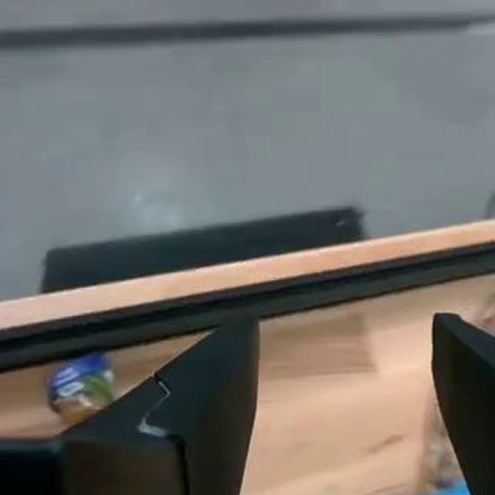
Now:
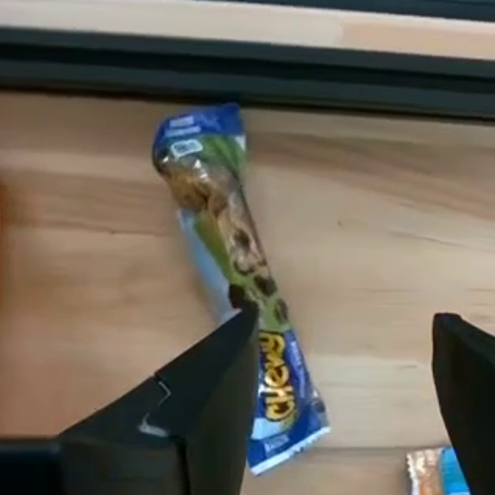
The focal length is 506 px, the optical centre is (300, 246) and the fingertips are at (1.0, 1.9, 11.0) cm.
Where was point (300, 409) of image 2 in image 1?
out of view
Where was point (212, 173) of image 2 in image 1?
[93, 400]
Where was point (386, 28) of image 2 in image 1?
[196, 278]
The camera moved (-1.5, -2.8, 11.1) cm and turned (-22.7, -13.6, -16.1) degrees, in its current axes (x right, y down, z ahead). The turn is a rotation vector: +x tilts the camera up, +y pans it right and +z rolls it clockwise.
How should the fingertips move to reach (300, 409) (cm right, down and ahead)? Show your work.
In image 1: out of view, so can't triangulate
Estimated depth ~ 18.1 cm
Right of the camera = (x - centre x) * depth / focal length = (300 - 300) * 18.1 / 506 = 0.0 cm
Down from the camera = (y - centre y) * depth / focal length = (409 - 246) * 18.1 / 506 = 5.8 cm
From the fingertips = (right, down, depth) - fingertips = (0.0, 5.8, 18.1) - (1.0, 1.9, 11.0) = (-1.0, 3.9, 7.1) cm
If I closed now, would that point be between the fingertips? no
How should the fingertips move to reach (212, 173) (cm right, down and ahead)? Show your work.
In image 1: (93, 400)
Lens distortion: small
Without the rotation = (93, 400) rotated by (22.7, 13.6, 16.1) degrees = (221, 152)
Parallax in y = 152 - 173 = -21 px
Pixels from centre = 152 - 246 = -94 px
Depth = (focal length * move down - pixels from centre * move ahead) / parallax = (506 * (-2.8) - (-94) * 11.1) / (-21) = (-1416.8 - (-1043.4)) / (-21) = -373.4 / (-21) = 17.8 cm
Right of the camera = (x - centre x) * depth / focal length = (212 - 300) * 17.8 / 506 = -3.1 cm
Down from the camera = (y - centre y) * depth / focal length = (173 - 246) * 17.8 / 506 = -2.6 cm
From the fingertips = (right, down, depth) - fingertips = (-3.1, -2.6, 17.8) - (1.0, 1.9, 11.0) = (-4.1, -4.5, 6.8) cm
If I closed now, would that point be between the fingertips? no
